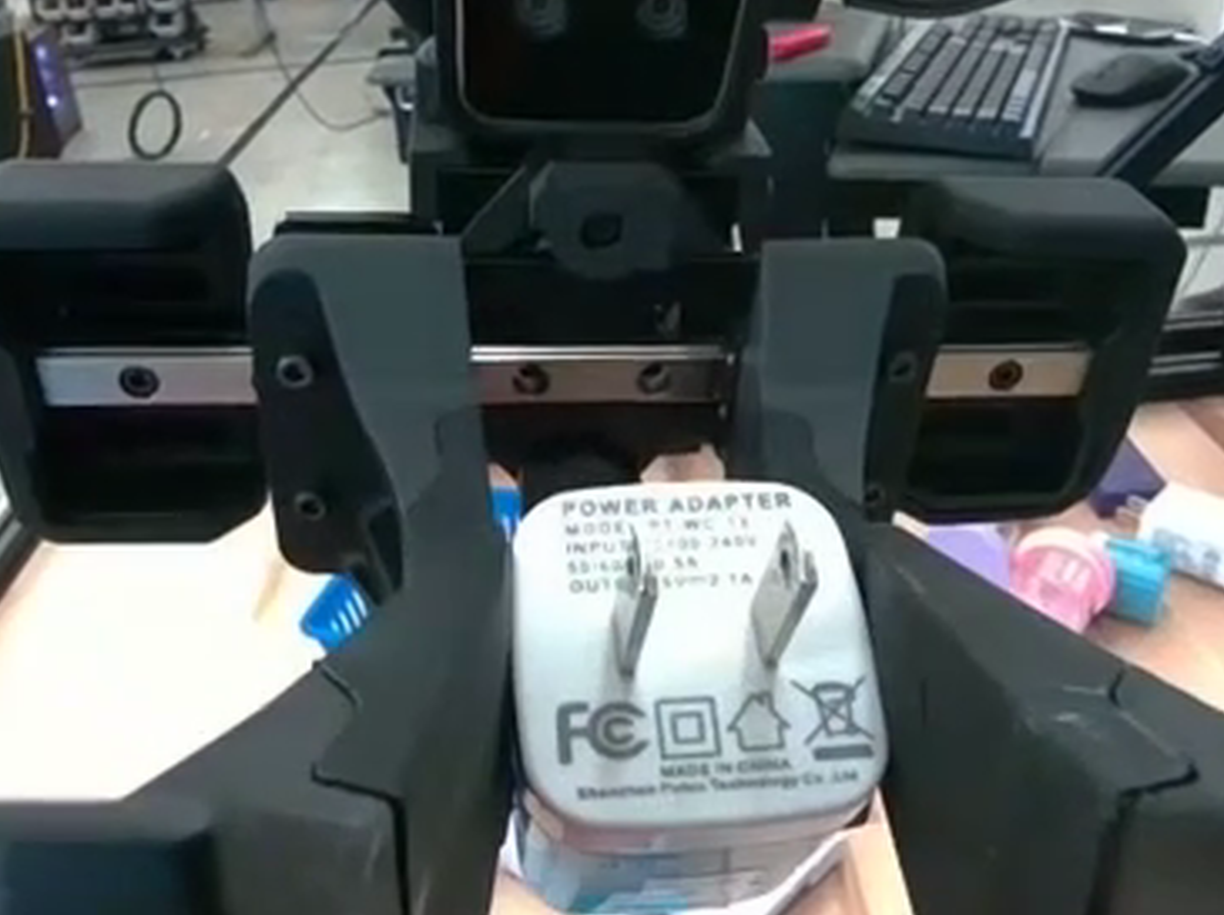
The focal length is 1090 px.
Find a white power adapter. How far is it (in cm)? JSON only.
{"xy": [695, 678], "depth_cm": 9.4}
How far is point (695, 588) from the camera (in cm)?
9.9
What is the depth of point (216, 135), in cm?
433.9
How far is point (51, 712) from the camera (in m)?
0.491
